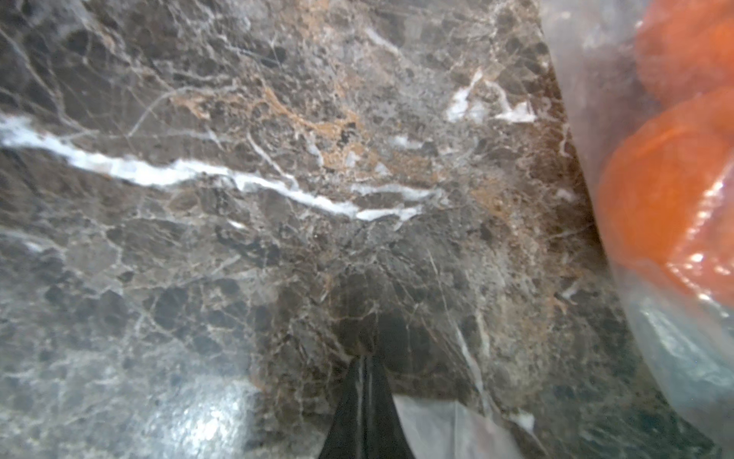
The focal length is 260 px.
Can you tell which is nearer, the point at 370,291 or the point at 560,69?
the point at 370,291

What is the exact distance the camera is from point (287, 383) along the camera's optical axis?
0.093 m

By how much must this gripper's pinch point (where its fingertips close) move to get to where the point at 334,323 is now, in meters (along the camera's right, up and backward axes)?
(-0.010, 0.015, -0.002)

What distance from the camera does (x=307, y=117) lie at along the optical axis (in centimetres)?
10.2

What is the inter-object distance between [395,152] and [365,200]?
0.023m

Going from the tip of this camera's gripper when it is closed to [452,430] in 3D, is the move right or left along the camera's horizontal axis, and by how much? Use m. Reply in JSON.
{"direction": "right", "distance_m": 0.036}

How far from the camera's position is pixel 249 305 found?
93mm

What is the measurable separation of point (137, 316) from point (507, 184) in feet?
0.495

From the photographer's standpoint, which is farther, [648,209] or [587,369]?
[587,369]

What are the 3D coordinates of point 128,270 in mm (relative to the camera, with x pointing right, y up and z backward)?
(-79, -15, -88)

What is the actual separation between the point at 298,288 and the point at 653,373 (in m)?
0.164

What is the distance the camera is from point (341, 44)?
10.7 cm

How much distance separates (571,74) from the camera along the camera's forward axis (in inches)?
4.89

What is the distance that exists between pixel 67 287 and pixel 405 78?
0.467ft

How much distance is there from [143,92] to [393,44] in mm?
98

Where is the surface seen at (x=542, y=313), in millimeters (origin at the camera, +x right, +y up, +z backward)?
(79, -37, -112)

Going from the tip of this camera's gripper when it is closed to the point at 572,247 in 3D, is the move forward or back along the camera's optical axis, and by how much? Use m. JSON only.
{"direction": "forward", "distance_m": 0.022}

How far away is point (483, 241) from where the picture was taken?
11.0cm

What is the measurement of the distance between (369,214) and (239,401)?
0.257 ft

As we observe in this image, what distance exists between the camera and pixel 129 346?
0.086 m

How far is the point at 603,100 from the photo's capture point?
126 millimetres

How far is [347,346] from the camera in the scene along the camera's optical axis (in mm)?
98

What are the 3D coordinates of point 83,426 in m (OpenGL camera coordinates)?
(-0.089, -0.061, -0.083)

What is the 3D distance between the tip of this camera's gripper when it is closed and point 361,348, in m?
0.006

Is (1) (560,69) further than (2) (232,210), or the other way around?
(1) (560,69)
